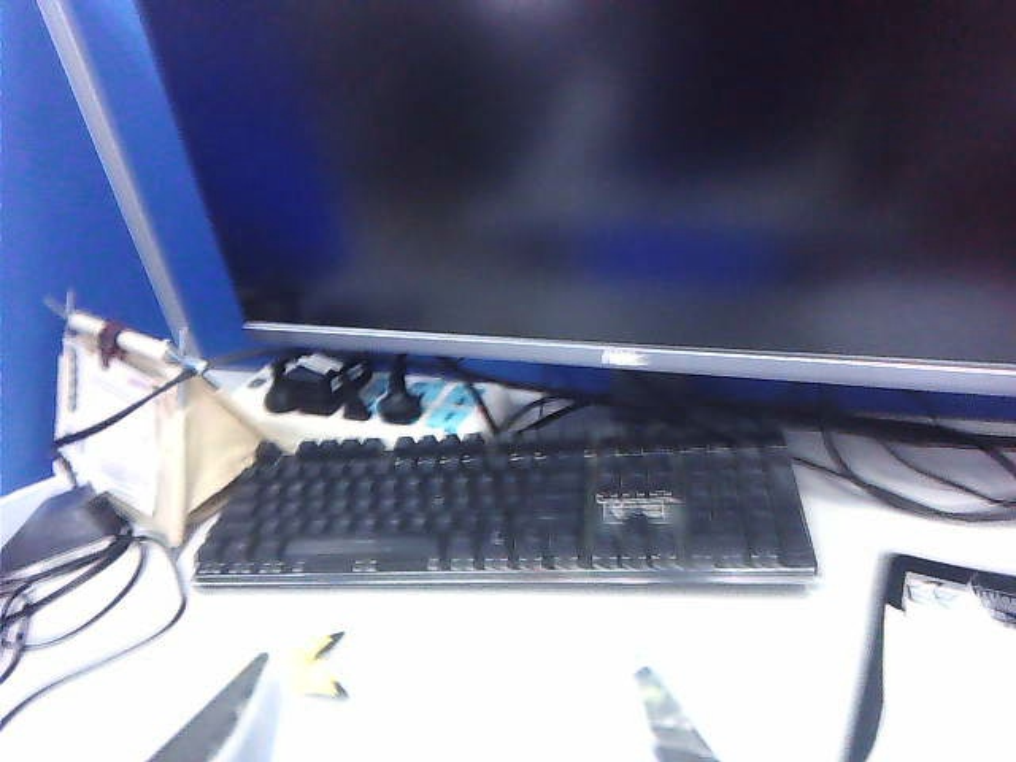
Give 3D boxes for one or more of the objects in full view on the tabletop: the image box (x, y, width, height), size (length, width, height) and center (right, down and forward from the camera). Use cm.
1. black keyboard: [195, 430, 621, 156], [41.5, 12.6, 4.8], [-1.0, 10.2, 52.8] cm

